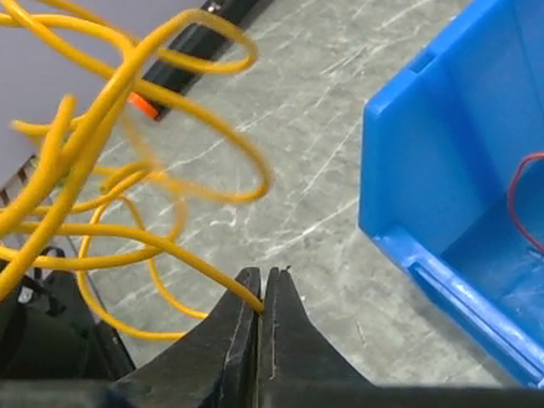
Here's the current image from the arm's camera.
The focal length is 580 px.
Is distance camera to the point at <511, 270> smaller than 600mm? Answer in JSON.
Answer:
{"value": true}
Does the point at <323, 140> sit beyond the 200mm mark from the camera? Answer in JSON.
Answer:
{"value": true}
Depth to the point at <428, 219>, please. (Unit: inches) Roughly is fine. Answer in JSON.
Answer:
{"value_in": 12}
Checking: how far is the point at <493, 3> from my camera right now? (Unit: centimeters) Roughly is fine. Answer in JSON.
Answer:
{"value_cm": 24}
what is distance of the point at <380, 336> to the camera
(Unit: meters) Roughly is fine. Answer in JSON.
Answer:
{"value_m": 0.31}
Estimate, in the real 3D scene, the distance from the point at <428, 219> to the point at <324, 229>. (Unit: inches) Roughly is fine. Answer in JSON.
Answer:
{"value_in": 4}
